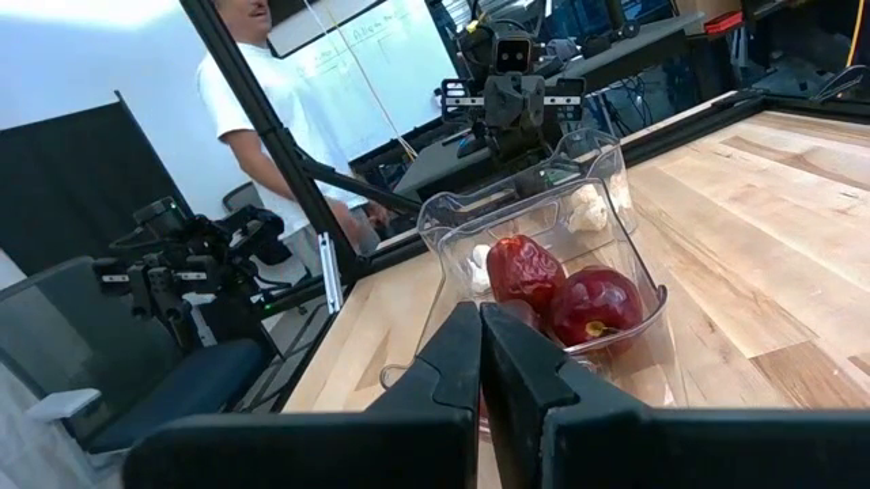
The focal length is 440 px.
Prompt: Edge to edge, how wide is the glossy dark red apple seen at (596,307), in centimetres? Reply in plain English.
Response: Close to 6.5 centimetres.

